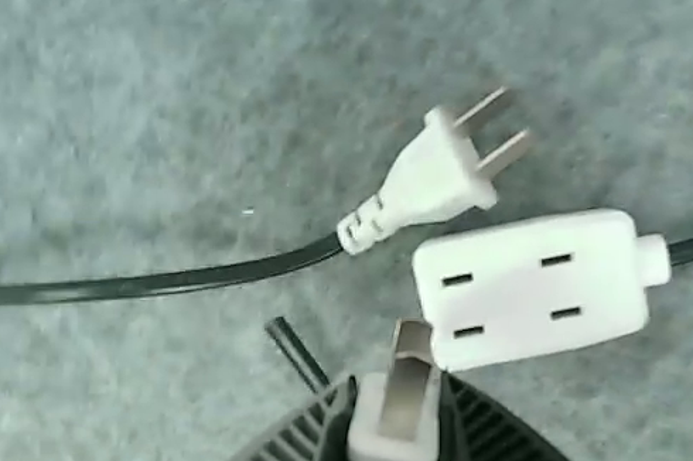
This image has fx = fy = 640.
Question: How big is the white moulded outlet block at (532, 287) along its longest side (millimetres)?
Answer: 58 mm

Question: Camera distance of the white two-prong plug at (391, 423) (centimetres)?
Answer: 10.9 cm

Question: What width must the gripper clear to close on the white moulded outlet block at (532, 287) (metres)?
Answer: 0.031 m

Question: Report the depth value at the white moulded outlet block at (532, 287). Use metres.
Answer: 0.145 m

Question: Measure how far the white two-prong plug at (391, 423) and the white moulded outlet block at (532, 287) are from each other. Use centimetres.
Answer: 5.2 cm

